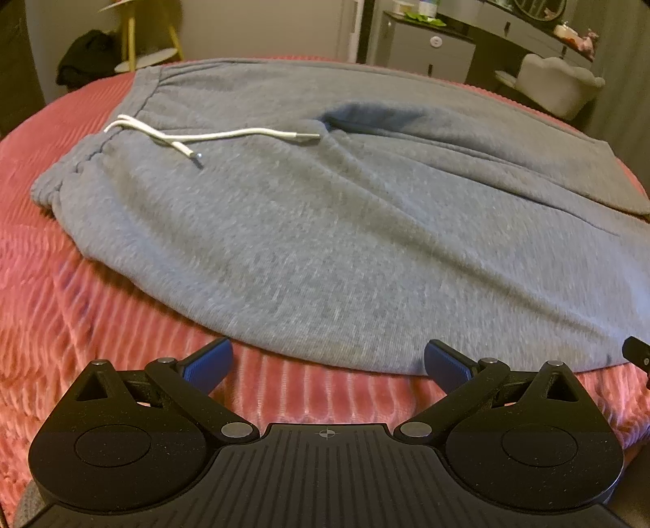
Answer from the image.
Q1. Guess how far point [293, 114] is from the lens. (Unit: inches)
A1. ~12.7 in

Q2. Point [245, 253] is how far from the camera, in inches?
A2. ~8.2 in

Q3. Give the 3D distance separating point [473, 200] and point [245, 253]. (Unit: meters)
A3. ~0.232 m

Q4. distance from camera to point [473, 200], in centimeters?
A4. ~28.8 cm

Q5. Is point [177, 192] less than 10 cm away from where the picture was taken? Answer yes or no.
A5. no

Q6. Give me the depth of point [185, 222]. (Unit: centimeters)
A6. ~21.5 cm

